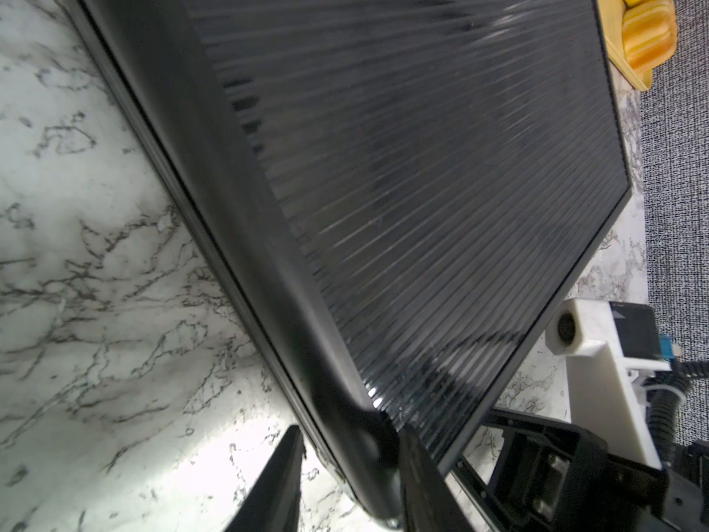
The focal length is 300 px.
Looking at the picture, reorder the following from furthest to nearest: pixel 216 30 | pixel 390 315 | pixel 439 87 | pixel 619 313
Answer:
pixel 619 313 > pixel 439 87 > pixel 390 315 > pixel 216 30

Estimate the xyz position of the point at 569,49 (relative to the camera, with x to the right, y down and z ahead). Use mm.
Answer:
(125, -118, 180)

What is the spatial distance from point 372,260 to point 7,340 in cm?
11.1

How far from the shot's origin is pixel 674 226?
55.5 cm

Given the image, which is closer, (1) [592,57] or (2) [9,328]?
(2) [9,328]

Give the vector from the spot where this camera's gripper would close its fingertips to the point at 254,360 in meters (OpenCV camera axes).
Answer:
(-0.038, -0.012, 0.031)

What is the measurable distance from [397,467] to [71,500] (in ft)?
0.347

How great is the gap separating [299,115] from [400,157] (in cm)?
3.6

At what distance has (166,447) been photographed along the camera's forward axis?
106mm

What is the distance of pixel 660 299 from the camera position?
0.565 meters

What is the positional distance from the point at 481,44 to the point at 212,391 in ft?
0.568

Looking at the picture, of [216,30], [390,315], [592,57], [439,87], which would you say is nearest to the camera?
[216,30]

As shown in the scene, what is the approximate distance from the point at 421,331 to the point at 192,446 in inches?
3.81

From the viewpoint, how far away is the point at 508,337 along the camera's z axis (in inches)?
5.21

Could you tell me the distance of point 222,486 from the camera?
0.119m

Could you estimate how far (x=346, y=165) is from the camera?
0.085 m

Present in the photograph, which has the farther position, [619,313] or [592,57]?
[592,57]

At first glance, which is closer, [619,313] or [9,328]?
[9,328]

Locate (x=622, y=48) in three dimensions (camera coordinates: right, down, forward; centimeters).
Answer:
(39.6, -30.3, 46.4)

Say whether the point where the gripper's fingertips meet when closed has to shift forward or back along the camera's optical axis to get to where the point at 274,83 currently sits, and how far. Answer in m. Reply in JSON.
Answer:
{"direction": "back", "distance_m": 0.023}

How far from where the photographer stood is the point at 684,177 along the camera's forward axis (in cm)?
54.9

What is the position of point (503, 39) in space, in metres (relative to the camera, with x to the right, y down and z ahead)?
(0.067, -0.096, 0.139)

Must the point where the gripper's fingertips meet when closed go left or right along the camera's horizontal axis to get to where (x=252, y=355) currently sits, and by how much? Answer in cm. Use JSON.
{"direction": "left", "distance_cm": 3.9}

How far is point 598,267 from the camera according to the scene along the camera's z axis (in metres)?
0.399

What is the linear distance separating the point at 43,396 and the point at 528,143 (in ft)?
0.692

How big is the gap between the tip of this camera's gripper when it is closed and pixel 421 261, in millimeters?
59

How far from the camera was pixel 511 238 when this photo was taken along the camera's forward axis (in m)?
0.136
